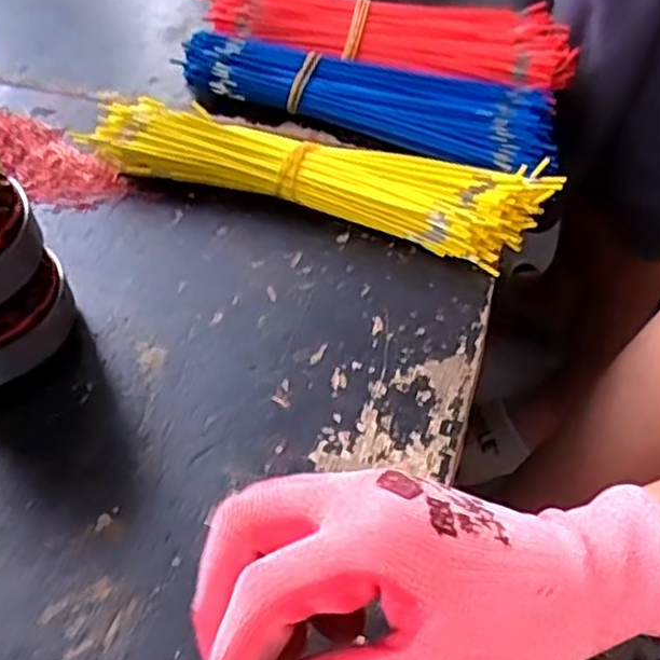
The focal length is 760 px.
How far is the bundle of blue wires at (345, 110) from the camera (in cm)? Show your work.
Endpoints: (182, 68), (553, 137)
Real size ~ 24.8 cm
Size in pixels = sqrt((553 - 182)**2 + (137 - 68)**2) = 377 px
Depth = focal length * real size / size in pixels = 760 * 24.8 / 377 = 50.0 cm
